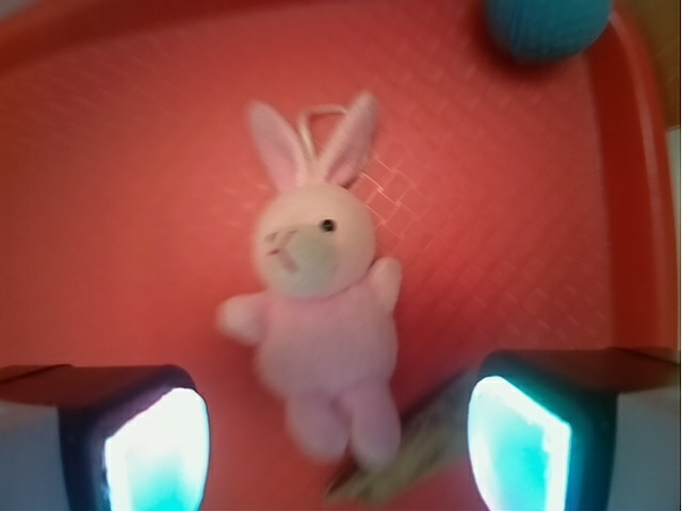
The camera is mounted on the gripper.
Q1. Determine whether pixel column 603, row 135 is positioned farther from the camera than pixel column 263, row 339.
A1. Yes

Q2. Find the distance between pixel column 618, row 84 and the camera.
A2. Approx. 11.0 centimeters

Q3. Let me check the distance from pixel column 457, row 36 to pixel column 179, row 21.
A3. Approx. 10.1 centimeters

Q4. Give the depth of pixel column 270, row 409 relative to the camera.
A4. Approx. 13.0 centimeters

Q5. Report the depth value at pixel column 457, row 36.
A5. Approx. 12.0 centimeters

Q6. Depth to pixel column 179, row 21, please.
A6. Approx. 12.2 centimeters

Q7. distance camera pixel column 435, row 157
A7. Approx. 12.3 centimeters

